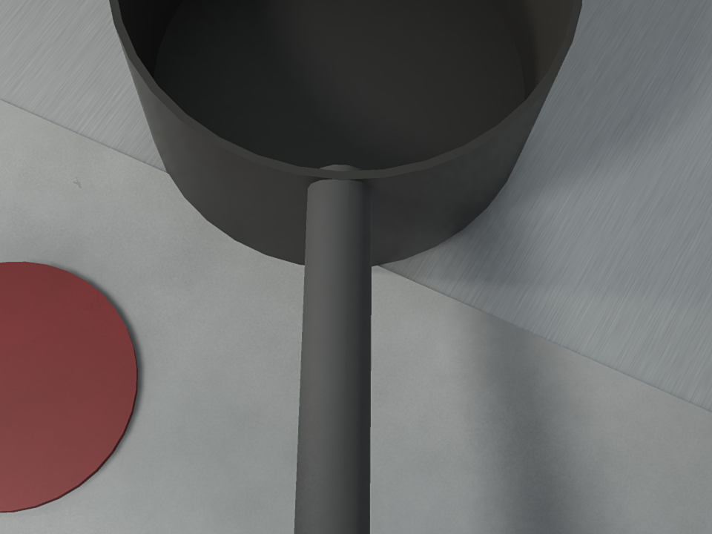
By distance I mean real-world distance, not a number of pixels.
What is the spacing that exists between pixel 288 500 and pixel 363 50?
195 millimetres

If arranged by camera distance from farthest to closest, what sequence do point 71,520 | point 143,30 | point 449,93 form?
point 449,93 → point 143,30 → point 71,520

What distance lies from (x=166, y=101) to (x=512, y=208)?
0.540 feet

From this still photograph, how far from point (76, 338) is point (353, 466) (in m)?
0.166

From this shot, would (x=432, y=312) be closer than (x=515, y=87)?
Yes

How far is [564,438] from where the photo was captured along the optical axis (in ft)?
1.527

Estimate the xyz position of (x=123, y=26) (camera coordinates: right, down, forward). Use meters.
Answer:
(-0.080, -0.083, 0.412)

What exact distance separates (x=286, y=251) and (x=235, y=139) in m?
0.058

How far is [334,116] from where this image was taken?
50.4 cm

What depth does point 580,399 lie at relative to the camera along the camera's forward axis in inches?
18.54

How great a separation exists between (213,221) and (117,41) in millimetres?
98

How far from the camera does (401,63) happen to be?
0.514m

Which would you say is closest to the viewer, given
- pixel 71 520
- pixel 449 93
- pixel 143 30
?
pixel 71 520

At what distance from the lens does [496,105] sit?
0.509 metres

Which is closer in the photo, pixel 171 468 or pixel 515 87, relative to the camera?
pixel 171 468

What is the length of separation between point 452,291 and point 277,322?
2.85 inches

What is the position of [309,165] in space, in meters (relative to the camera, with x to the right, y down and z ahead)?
(-0.019, -0.042, 0.496)

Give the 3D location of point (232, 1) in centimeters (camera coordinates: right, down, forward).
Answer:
(-5.4, -11.6, 52.1)

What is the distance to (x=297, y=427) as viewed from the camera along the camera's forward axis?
1.518ft

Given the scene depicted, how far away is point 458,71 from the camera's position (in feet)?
1.686

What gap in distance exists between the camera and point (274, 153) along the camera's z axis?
49.7 cm

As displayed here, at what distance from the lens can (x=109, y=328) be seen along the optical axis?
0.469m
